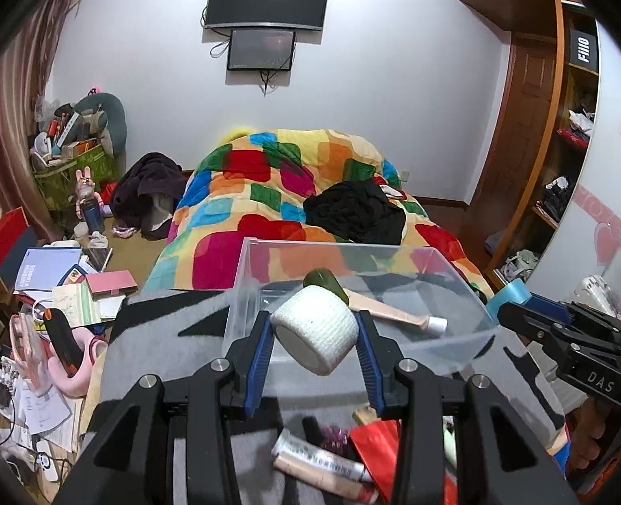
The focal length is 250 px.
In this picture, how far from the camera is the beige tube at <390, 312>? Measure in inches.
About 12 inches from the camera.
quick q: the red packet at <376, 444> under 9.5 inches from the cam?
yes
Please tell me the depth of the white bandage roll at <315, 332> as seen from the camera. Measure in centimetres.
Maybe 9 centimetres.
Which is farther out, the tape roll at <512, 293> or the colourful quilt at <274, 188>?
It's the colourful quilt.
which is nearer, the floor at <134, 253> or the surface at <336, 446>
That would be the surface at <336, 446>.
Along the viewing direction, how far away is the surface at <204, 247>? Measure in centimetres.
It's roughly 47 centimetres from the lens.
